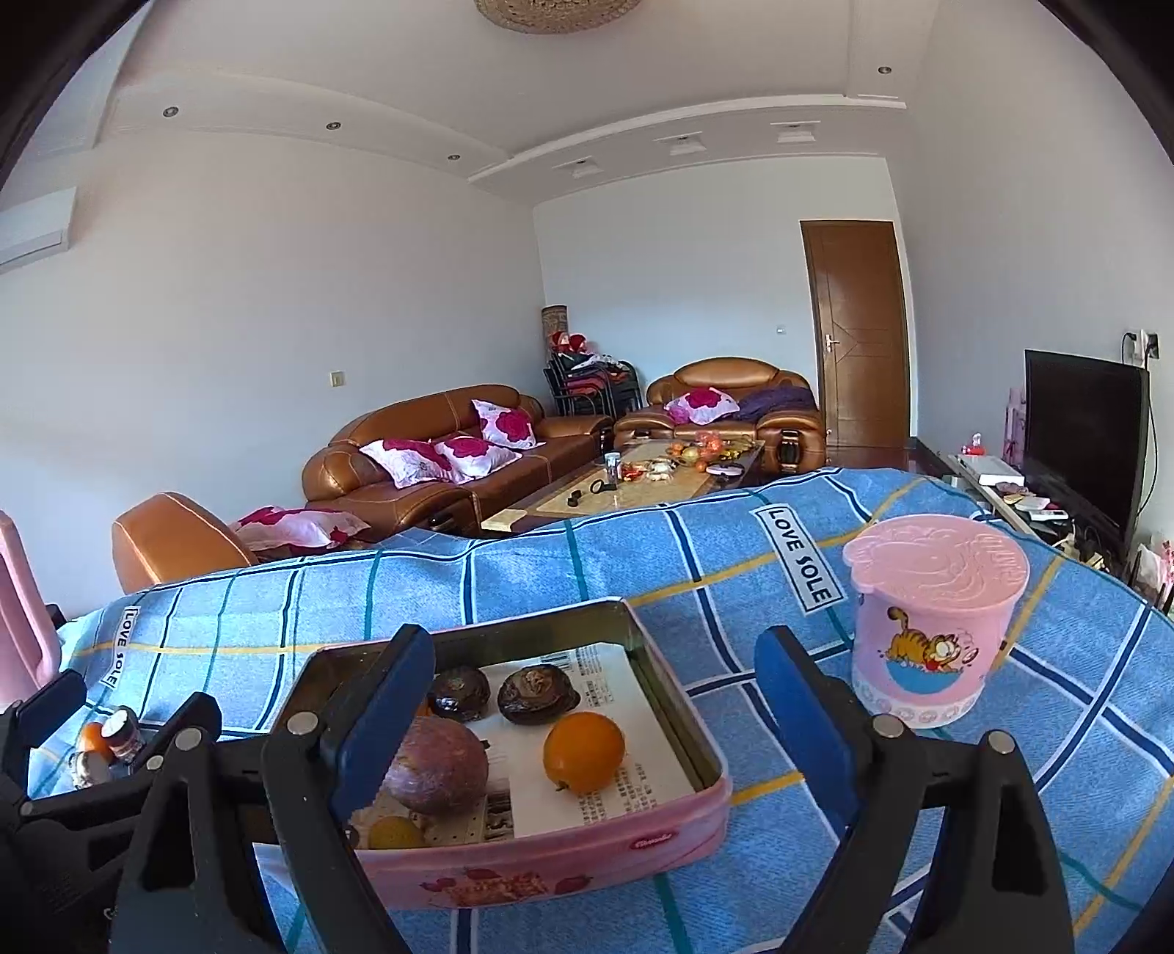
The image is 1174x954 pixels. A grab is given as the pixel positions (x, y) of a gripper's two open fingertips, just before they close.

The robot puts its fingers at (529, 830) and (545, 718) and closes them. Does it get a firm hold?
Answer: No

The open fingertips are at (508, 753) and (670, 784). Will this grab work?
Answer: No

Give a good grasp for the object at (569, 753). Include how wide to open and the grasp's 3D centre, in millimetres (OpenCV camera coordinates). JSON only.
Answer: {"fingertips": [[523, 777], [649, 754]], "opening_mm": 60, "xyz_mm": [-2, 121, 183]}

